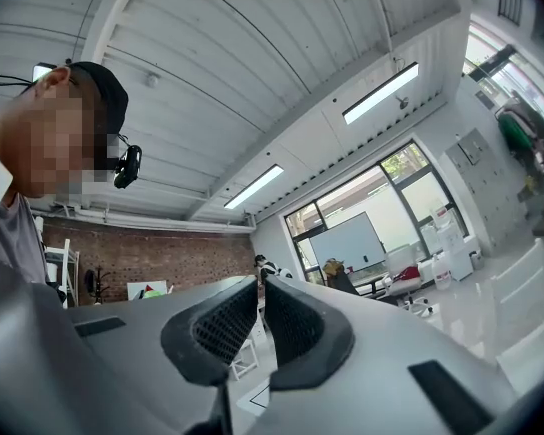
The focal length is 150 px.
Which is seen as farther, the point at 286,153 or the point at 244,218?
the point at 244,218

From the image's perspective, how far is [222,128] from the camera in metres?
1.483

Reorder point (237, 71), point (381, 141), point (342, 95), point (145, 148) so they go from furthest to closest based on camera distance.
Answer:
point (381, 141), point (342, 95), point (145, 148), point (237, 71)

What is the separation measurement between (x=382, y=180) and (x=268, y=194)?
98.33 inches

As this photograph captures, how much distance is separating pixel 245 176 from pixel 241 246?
2194 mm

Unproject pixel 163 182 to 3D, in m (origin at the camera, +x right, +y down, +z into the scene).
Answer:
(-1.628, -0.506, 1.901)

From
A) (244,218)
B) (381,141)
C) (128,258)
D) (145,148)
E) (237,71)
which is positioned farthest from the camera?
(244,218)

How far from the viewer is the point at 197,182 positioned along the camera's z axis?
7.172 feet

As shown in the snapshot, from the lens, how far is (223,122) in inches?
55.86

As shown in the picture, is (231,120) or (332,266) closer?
(231,120)

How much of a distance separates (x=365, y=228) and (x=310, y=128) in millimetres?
1861

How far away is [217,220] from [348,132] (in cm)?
348.7

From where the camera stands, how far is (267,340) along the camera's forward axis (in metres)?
2.592

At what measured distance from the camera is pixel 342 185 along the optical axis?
331.5 centimetres

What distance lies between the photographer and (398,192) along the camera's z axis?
2557mm

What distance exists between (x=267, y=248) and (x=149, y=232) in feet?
9.242

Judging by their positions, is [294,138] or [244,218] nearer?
[294,138]

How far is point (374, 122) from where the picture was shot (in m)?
2.086

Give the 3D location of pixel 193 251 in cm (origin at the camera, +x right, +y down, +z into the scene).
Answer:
(-161.1, 73.1, 287.2)

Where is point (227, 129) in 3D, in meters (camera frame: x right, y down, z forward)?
(-0.504, -1.016, 1.524)

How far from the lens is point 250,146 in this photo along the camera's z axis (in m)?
1.879

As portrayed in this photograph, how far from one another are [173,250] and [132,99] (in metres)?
2.531

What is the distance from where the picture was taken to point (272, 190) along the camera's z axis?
3232mm
